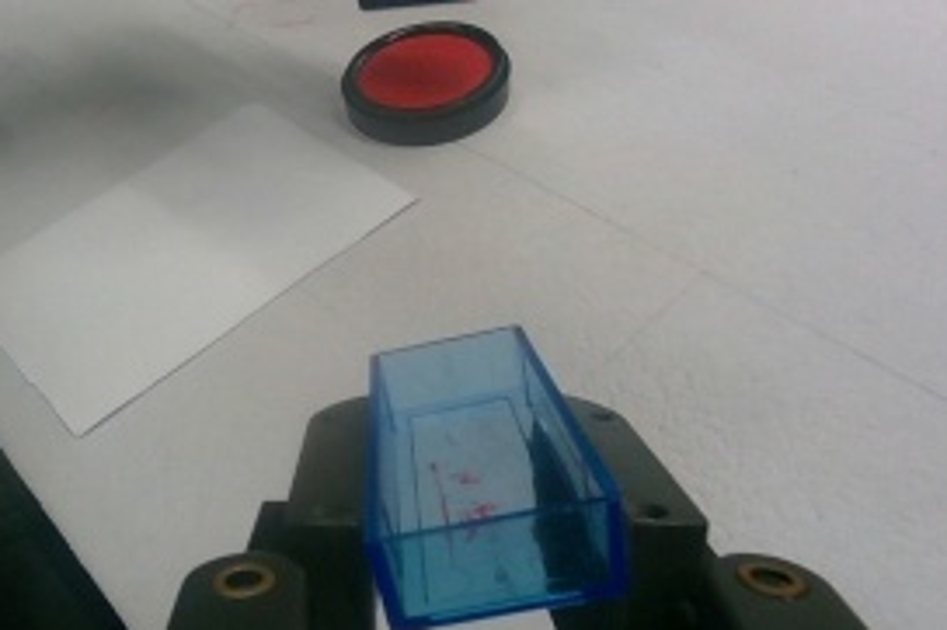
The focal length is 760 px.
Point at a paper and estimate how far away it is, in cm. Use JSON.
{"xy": [154, 269], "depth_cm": 27.9}
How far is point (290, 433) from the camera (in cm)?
22.8
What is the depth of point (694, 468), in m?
0.204
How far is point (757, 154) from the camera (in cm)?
27.1
